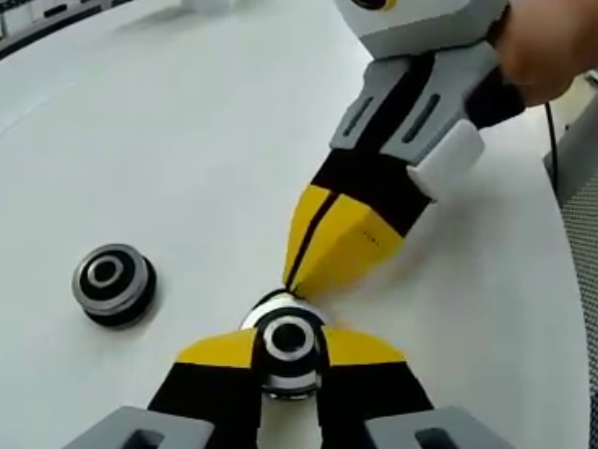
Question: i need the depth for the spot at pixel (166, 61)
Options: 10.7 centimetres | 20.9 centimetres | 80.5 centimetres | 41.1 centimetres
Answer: 41.1 centimetres

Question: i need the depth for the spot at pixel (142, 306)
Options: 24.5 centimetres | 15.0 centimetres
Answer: 15.0 centimetres

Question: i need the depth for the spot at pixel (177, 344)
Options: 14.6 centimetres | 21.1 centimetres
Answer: 14.6 centimetres

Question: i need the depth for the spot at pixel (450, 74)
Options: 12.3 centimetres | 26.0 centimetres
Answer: 12.3 centimetres

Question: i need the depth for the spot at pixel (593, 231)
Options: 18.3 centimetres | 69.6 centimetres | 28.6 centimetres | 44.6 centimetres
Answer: 18.3 centimetres

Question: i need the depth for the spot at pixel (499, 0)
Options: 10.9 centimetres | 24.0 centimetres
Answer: 10.9 centimetres

